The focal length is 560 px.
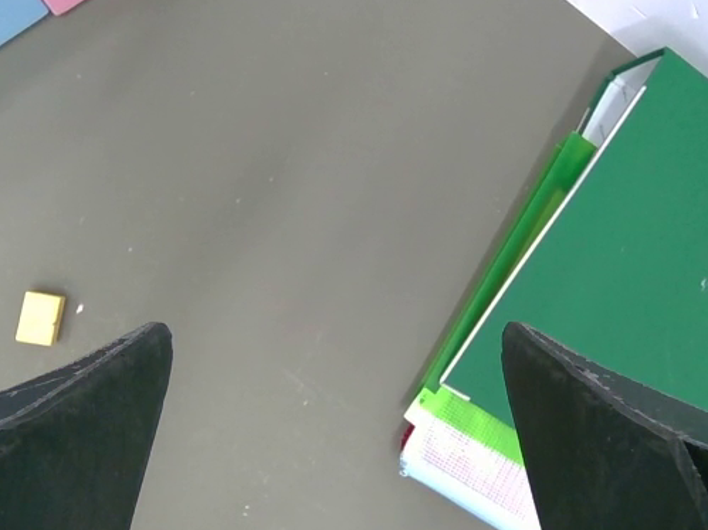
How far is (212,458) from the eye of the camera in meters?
0.39

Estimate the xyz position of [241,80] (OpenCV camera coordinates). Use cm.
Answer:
(-8.0, -13.2, 39.3)

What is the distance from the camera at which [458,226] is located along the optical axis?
1.395 feet

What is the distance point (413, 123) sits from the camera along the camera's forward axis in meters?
0.42

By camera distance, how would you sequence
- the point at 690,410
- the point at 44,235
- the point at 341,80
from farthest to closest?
1. the point at 341,80
2. the point at 44,235
3. the point at 690,410

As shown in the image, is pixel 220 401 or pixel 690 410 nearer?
pixel 690 410

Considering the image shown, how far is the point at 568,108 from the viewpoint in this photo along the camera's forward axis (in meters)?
0.44

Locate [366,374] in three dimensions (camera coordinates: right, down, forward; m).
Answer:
(0.009, 0.081, 0.412)

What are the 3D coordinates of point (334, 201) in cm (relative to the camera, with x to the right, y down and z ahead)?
(-1.5, -4.6, 40.6)

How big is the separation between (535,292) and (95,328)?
1.007 feet

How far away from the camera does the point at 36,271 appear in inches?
14.46

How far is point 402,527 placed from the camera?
16.43 inches

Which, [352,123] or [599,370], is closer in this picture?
[599,370]

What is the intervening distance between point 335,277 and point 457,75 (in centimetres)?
18.1

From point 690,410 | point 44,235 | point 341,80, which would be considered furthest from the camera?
point 341,80

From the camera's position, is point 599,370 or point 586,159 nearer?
point 599,370

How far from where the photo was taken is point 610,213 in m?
0.39

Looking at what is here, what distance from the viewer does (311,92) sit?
1.321 feet

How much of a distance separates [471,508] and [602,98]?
33.5 cm

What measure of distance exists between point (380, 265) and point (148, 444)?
0.961 ft

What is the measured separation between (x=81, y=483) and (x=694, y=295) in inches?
16.91

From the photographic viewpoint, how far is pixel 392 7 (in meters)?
0.41

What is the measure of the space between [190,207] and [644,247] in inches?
12.74
